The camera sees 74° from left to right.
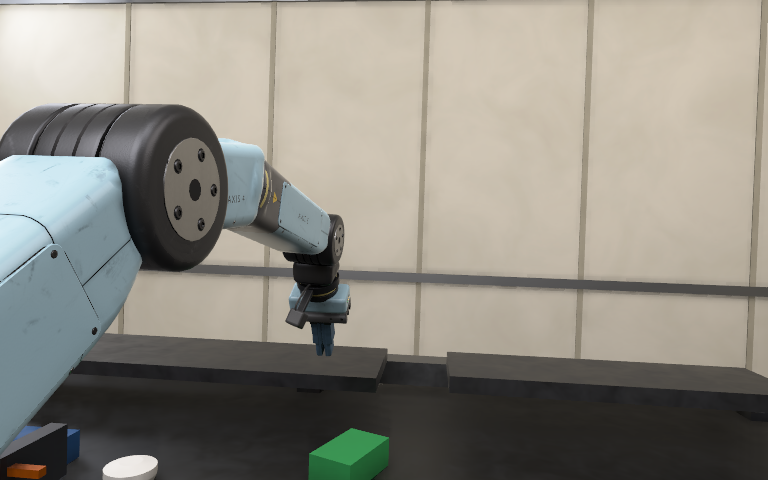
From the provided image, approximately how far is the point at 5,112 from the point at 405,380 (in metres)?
2.40

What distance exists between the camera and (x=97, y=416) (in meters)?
1.10

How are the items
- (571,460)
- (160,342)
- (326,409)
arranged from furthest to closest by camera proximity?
(160,342) → (326,409) → (571,460)

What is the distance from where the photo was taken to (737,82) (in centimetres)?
213.9

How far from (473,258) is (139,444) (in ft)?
5.17

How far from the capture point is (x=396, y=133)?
2279mm

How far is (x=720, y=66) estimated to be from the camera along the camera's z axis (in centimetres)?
214.5

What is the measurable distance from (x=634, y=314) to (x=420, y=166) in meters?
1.12

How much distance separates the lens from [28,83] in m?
2.44

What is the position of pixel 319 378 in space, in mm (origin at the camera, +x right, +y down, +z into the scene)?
(-133, 286, 1050)

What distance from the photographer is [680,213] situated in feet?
7.11

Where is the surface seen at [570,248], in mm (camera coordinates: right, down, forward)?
(810, 37, 2213)

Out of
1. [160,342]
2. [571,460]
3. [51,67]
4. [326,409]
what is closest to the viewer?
[571,460]

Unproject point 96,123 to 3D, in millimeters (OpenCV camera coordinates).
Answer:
(-177, -72, 313)

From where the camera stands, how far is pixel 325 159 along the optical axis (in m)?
2.31

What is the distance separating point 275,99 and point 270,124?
117 mm

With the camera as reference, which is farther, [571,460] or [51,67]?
[51,67]

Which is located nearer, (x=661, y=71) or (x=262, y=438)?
(x=262, y=438)

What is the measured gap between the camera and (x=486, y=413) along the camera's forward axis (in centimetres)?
119.8

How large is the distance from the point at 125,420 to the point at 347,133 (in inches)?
60.68

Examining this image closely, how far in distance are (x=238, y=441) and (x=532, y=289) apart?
1.56 meters

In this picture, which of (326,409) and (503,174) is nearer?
(326,409)

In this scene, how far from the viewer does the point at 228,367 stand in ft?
3.55
